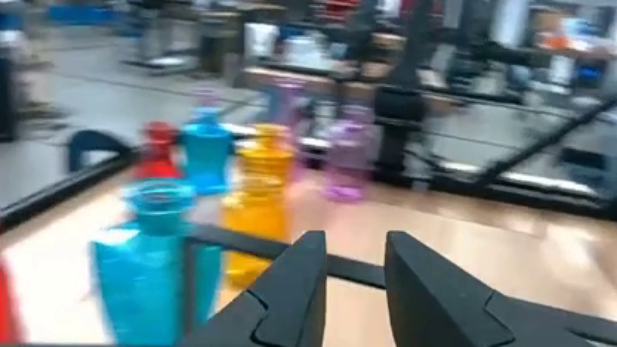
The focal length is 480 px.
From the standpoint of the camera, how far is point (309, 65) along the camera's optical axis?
1.992 meters

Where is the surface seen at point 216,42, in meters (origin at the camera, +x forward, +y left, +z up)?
(4.817, 0.919, 1.324)

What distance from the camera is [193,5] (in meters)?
4.860

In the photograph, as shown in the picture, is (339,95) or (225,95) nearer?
(339,95)

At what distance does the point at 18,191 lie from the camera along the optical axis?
2.561m

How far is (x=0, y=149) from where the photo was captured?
10.142 feet

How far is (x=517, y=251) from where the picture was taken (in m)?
0.474

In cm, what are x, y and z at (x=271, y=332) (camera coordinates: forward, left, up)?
(6.2, 0.5, -2.0)

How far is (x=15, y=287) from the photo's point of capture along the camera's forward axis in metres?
0.407

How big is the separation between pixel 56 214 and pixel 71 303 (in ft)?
0.589

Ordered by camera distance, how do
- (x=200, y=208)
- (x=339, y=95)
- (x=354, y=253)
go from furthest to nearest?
(x=339, y=95) → (x=200, y=208) → (x=354, y=253)

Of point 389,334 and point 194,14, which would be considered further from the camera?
point 194,14

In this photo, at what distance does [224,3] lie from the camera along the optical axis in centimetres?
471.8

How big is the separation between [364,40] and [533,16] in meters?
2.502

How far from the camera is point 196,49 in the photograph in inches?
193.29

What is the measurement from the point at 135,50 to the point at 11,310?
529.6 cm

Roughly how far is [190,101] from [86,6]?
5.139 feet

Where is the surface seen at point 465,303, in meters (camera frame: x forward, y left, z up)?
(0.070, -0.023, -0.019)

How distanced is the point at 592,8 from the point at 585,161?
11.160 ft

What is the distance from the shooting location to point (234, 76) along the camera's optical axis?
189.48 inches

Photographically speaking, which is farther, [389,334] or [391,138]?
[391,138]

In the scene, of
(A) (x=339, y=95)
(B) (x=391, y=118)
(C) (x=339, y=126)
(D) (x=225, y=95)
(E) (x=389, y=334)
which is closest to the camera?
(E) (x=389, y=334)

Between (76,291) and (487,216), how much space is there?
532 mm
